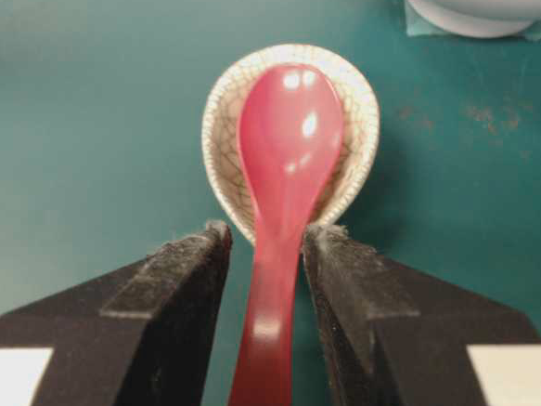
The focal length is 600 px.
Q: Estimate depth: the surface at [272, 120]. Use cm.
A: 22.3 cm
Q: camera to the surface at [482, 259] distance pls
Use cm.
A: 21.4 cm
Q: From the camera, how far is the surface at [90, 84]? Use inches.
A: 10.5 in
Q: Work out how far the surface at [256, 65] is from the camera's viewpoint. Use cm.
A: 23.2 cm
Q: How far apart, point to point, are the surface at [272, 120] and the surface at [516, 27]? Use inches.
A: 5.0 in
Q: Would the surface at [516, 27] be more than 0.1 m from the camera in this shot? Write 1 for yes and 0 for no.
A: 1
